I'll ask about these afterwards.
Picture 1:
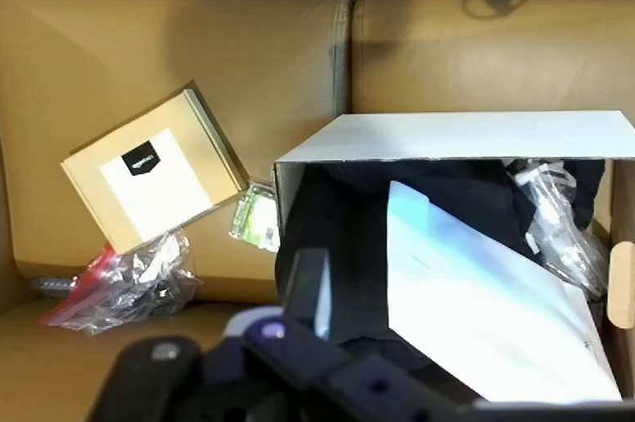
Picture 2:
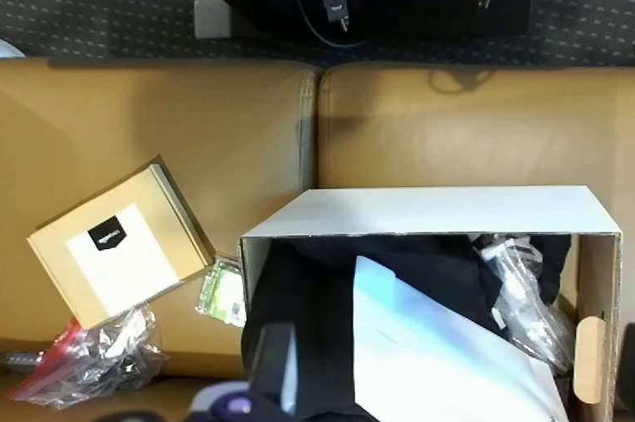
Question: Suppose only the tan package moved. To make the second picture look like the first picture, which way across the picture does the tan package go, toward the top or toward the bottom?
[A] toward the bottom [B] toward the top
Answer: B

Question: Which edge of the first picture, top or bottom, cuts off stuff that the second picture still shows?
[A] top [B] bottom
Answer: A

